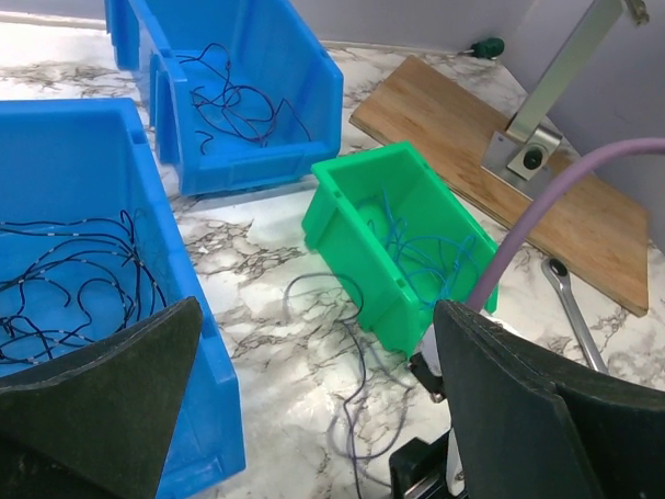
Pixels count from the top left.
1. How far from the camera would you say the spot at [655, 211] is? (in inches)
25.5 in
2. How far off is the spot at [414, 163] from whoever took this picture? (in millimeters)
414 mm
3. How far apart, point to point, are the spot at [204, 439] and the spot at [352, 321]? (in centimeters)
16.3 cm
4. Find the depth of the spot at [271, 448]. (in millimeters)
299 mm
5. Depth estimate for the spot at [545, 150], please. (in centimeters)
53.8 cm
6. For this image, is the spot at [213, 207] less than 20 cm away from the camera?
nope
